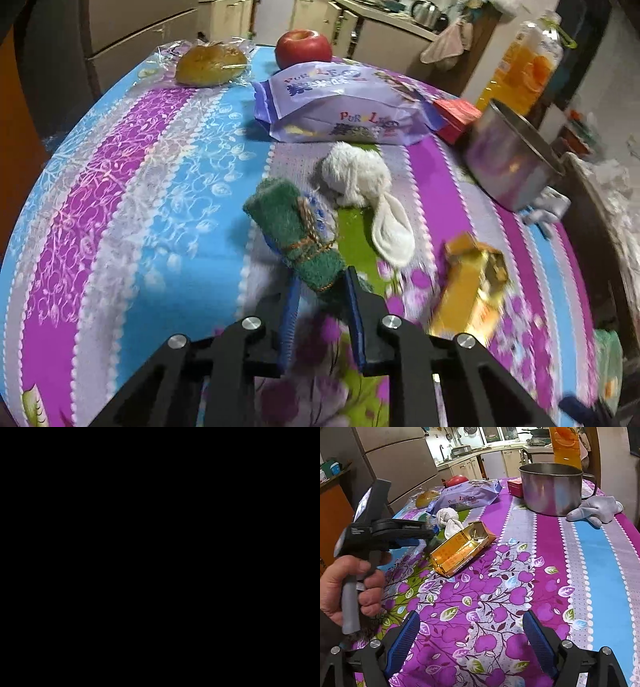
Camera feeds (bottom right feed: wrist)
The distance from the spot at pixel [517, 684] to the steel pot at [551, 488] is 11.6 inches.
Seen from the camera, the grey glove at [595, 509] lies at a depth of 8.7 inches.
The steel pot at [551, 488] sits 9.6 inches from the camera.
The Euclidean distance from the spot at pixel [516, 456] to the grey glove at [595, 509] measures 106.4 inches.
